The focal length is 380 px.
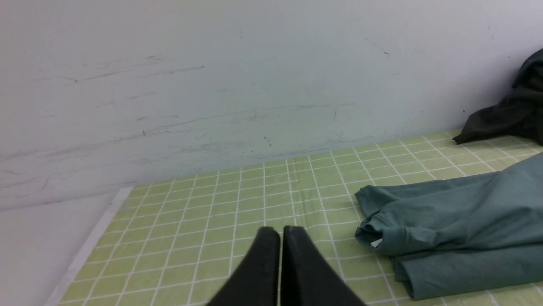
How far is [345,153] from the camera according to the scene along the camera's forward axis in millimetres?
794

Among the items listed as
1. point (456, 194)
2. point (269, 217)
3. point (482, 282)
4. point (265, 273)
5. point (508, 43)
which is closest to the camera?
point (265, 273)

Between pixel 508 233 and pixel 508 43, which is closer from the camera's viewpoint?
pixel 508 233

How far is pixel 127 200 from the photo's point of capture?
76.8 cm

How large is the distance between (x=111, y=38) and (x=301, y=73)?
1.135ft

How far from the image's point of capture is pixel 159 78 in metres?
0.720

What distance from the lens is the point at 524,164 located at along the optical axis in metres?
0.548

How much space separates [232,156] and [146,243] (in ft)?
0.902

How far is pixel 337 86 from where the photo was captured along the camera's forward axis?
29.32 inches

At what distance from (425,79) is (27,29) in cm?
72.8

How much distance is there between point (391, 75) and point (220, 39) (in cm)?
33.0

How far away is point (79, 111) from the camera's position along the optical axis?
29.56 inches

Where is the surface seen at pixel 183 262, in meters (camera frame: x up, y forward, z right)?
(-0.150, 0.551, -0.130)

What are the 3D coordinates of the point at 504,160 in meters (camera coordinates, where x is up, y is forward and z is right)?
(-0.004, 0.657, 0.394)

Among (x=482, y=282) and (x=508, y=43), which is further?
(x=508, y=43)

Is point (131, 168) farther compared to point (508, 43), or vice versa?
point (131, 168)

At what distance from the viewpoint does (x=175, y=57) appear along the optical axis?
700 millimetres

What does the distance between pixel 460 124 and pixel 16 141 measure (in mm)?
915

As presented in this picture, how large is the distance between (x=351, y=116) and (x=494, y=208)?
1.225 ft

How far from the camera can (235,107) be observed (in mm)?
758

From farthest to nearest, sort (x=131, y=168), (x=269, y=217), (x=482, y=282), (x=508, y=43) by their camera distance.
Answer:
(x=131, y=168)
(x=508, y=43)
(x=269, y=217)
(x=482, y=282)

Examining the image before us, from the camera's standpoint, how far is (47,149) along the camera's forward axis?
2.602 feet

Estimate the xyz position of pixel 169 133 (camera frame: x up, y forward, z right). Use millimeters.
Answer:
(50, 784, -212)
